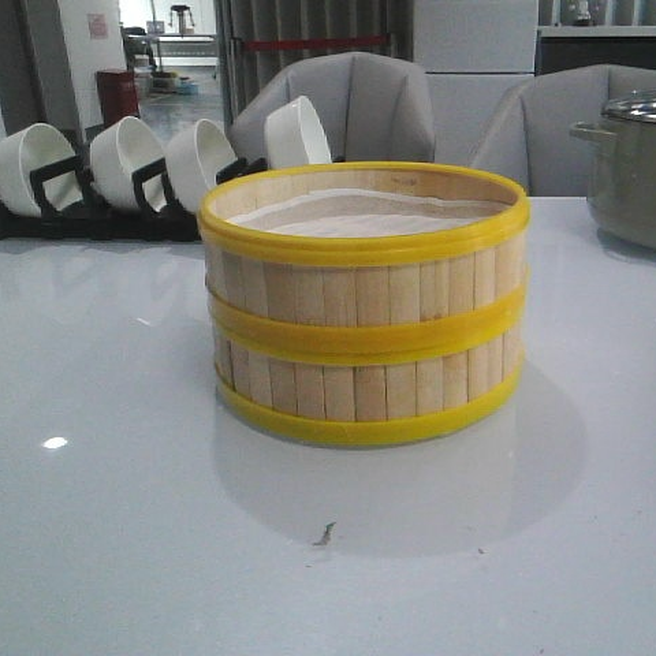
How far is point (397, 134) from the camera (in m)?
1.50
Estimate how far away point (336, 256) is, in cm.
35.8
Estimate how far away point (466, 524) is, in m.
0.35
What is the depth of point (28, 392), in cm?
46.6
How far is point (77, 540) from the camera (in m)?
0.33
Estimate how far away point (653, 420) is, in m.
0.43
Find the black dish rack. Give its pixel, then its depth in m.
(64, 209), 0.841 m
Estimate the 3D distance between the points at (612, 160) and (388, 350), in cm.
43.7
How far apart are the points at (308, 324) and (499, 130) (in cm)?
78.3
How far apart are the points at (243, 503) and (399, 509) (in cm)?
8.4
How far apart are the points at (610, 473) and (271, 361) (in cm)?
20.6
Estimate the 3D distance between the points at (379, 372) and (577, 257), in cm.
40.5
